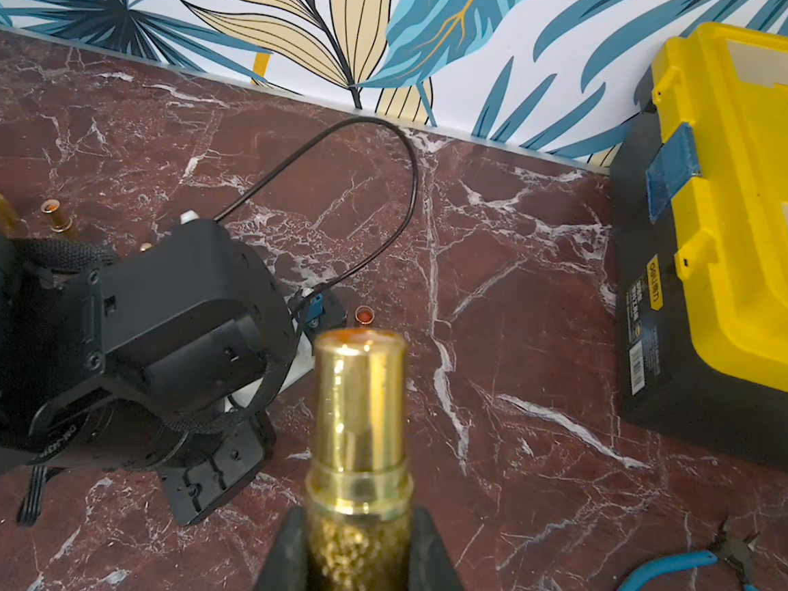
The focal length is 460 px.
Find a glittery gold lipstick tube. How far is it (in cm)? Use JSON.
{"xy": [361, 488], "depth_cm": 7.6}
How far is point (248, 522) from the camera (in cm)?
34.9
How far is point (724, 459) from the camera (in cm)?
39.3
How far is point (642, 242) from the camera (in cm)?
44.1
